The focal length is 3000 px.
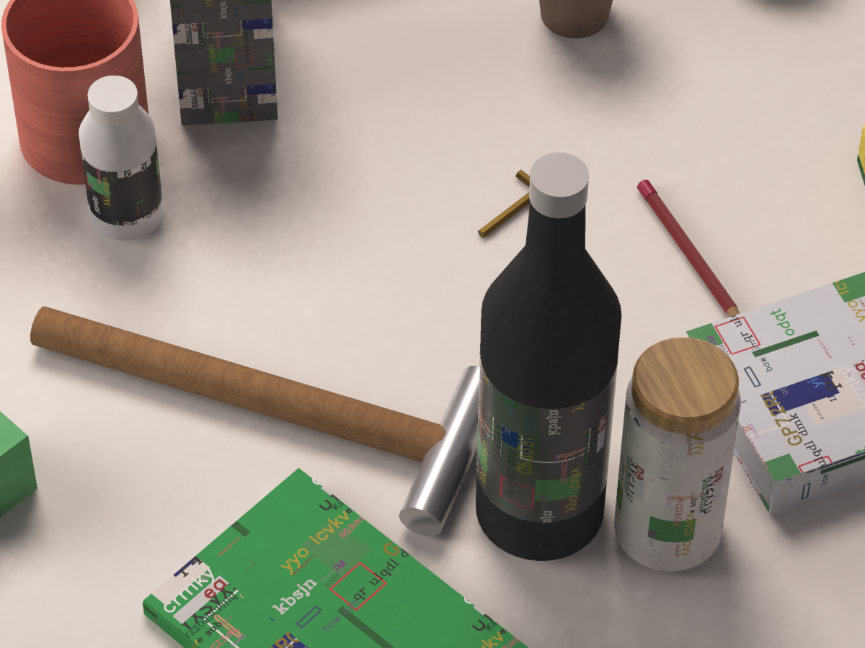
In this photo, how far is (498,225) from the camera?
189.4 centimetres

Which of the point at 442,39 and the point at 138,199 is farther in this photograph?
the point at 442,39

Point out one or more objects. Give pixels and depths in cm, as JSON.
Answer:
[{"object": "bottle", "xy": [120, 161], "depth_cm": 183.0}, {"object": "hex key", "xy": [509, 210], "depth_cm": 189.9}]

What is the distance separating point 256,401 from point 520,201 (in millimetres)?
233

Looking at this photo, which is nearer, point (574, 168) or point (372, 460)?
point (574, 168)

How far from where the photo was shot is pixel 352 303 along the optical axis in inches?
73.22

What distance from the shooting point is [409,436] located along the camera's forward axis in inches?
69.63

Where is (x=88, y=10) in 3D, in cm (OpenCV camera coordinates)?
(-21.9, -20.0, 190.8)

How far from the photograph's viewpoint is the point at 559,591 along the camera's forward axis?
1731 millimetres

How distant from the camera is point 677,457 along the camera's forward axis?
1.643 meters

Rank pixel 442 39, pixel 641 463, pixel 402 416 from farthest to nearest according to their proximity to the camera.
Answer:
pixel 442 39, pixel 402 416, pixel 641 463

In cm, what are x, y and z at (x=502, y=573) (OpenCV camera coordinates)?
(4.1, 14.5, 173.8)

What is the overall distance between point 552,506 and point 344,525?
0.127m

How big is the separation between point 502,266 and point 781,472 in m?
0.243

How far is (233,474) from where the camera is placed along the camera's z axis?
178.0cm

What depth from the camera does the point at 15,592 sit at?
1.728 metres

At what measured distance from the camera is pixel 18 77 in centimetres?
185.9

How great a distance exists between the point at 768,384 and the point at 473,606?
9.00 inches
